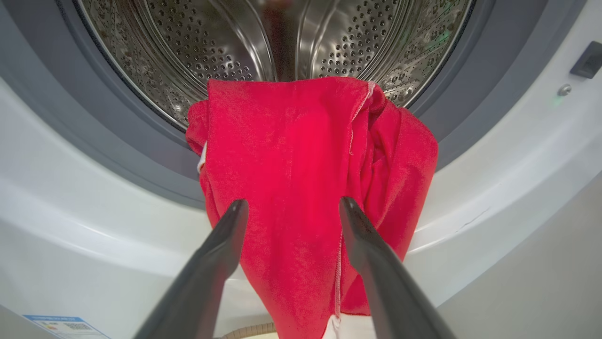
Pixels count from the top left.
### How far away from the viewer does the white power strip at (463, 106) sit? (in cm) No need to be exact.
can't see any white power strip

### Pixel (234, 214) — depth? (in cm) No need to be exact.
9 cm

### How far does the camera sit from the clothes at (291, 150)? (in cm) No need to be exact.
19 cm

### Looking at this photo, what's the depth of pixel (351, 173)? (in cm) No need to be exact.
17 cm

